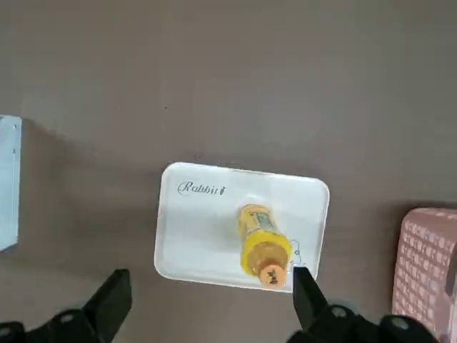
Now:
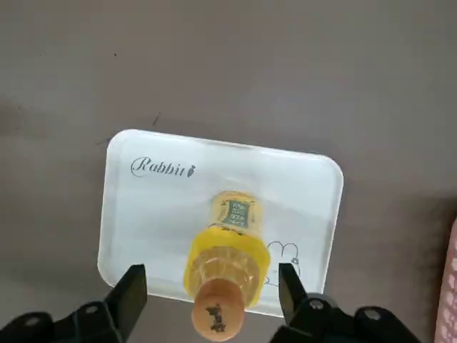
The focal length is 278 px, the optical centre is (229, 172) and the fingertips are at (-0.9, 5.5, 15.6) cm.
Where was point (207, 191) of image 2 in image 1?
[235, 205]
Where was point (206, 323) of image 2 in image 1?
[267, 280]
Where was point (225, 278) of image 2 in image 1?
[273, 257]
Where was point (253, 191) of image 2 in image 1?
[267, 204]
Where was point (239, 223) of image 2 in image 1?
[269, 227]
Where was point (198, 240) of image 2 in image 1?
[250, 238]
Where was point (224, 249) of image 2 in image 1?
[267, 243]
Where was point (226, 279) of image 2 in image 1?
[273, 258]
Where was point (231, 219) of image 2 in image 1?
[262, 225]
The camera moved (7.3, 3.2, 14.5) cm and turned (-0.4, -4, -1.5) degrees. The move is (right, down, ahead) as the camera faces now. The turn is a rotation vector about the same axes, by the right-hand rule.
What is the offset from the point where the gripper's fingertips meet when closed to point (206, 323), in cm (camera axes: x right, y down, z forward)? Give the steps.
In image 1: (267, 280)
Lens distortion: small
With the camera's turn undone = (267, 280) rotated by (0.4, 4, 1.5) degrees = (284, 280)
Shift in x = 284 - 206 = 78 px
Pixels from centre = 284 - 229 = 55 px
Depth = (focal length × move right - pixels from centre × move ahead) / shift = (278 × 7.3 - 55 × 14.5) / 78 = (2029.4 - 797.5) / 78 = 1231.9 / 78 = 15.8 cm
Right of the camera = (x - centre x) × depth / focal length = (206 - 229) × 15.8 / 278 = -1.3 cm
Down from the camera = (y - centre y) × depth / focal length = (323 - 172) × 15.8 / 278 = 8.6 cm
From the fingertips = (right, down, depth) - fingertips = (-1.3, 8.6, 15.8) - (-0.9, 5.5, 15.6) = (-0.4, 3.1, 0.2) cm
Between the fingers? no
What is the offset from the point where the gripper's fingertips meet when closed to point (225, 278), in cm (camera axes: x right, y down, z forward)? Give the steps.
In image 1: (273, 257)
Lens distortion: small
With the camera's turn undone = (273, 257) rotated by (0.4, 4, 1.5) degrees = (291, 257)
Shift in x = 291 - 225 = 66 px
Pixels from centre = 291 - 229 = 62 px
Depth = (focal length × move right - pixels from centre × move ahead) / shift = (278 × 7.3 - 62 × 14.5) / 66 = (2029.4 - 899) / 66 = 1130.4 / 66 = 17.1 cm
Right of the camera = (x - centre x) × depth / focal length = (225 - 229) × 17.1 / 278 = -0.2 cm
Down from the camera = (y - centre y) × depth / focal length = (278 - 172) × 17.1 / 278 = 6.5 cm
From the fingertips = (right, down, depth) - fingertips = (-0.2, 6.5, 17.1) - (-0.9, 5.5, 15.6) = (0.7, 1.0, 1.5) cm
Between the fingers? maybe
